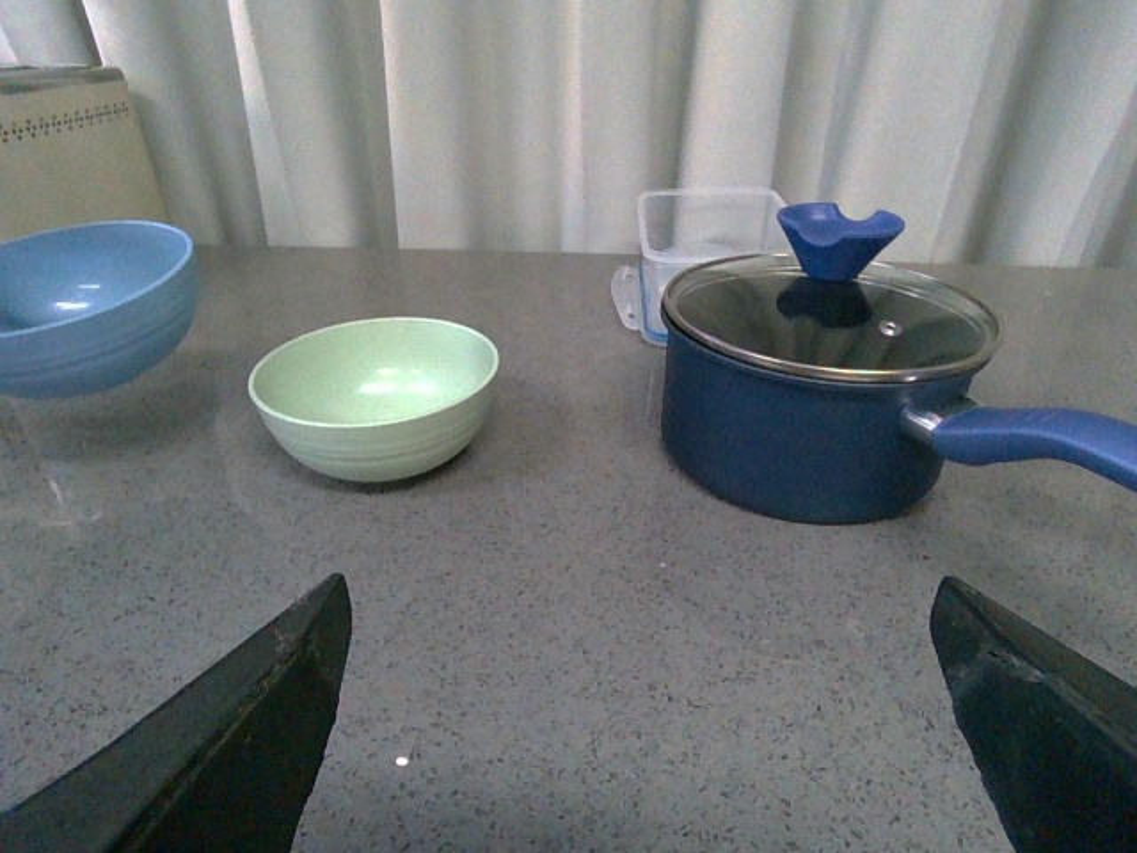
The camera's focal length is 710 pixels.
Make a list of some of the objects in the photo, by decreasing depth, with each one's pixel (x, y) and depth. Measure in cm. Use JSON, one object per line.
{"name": "clear plastic container", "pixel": [679, 230], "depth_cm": 72.8}
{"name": "blue bowl", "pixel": [86, 308], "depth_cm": 45.0}
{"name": "green bowl", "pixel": [375, 398], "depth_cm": 44.8}
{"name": "blue pot with lid", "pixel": [825, 382], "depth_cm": 31.0}

